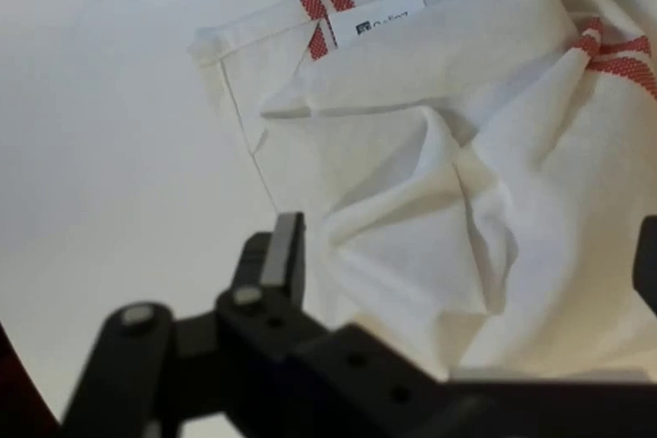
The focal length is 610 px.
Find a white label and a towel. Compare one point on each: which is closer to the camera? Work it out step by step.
White label: pixel (355, 21), depth ≈ 30.9 cm
Towel: pixel (475, 106), depth ≈ 27.9 cm
Depths: 27.9 < 30.9
Closer to the camera: towel
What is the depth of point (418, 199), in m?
0.280
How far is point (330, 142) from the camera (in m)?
0.325
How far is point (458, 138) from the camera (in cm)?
28.3
